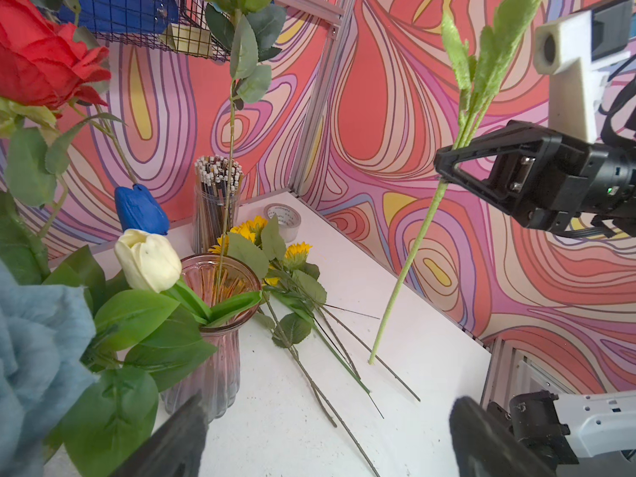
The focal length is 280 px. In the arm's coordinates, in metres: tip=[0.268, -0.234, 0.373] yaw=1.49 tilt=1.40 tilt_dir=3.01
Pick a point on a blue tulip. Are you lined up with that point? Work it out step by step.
Blue tulip: pixel (140, 213)
Where the gripper would land if it went straight down: below the picture
Gap right in the picture: about -0.133 m
Gap up in the picture: about 0.148 m
Picture right, in the arm's axes = (cos(yaw), sin(yaw)) = (cos(1.49), sin(1.49)) = (0.081, 0.997)
Picture up, in the arm's axes = (-sin(yaw), cos(yaw)) = (-0.997, 0.081)
Move = gap right * picture right + gap up * picture up = -0.133 * (0.081, 0.997) + 0.148 * (-0.997, 0.081) = (-0.158, -0.121) m
New position = tip + move = (0.268, -0.234) + (-0.158, -0.121) = (0.110, -0.355) m
Distance to move = sqrt((-0.158)^2 + (-0.121)^2) = 0.199 m
Lined up (within 0.02 m)? 0.199 >= 0.02, so no
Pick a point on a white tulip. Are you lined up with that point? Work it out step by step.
White tulip: pixel (145, 253)
Where the gripper would land if it went straight down: below the picture
Gap right in the picture: about -0.104 m
Gap up in the picture: about 0.095 m
Picture right, in the arm's axes = (cos(yaw), sin(yaw)) = (cos(1.49), sin(1.49)) = (0.081, 0.997)
Picture up, in the arm's axes = (-sin(yaw), cos(yaw)) = (-0.997, 0.081)
Move = gap right * picture right + gap up * picture up = -0.104 * (0.081, 0.997) + 0.095 * (-0.997, 0.081) = (-0.103, -0.096) m
New position = tip + move = (0.268, -0.234) + (-0.103, -0.096) = (0.165, -0.330) m
Distance to move = sqrt((-0.103)^2 + (-0.096)^2) = 0.141 m
Lined up (within 0.02 m)? 0.141 >= 0.02, so no
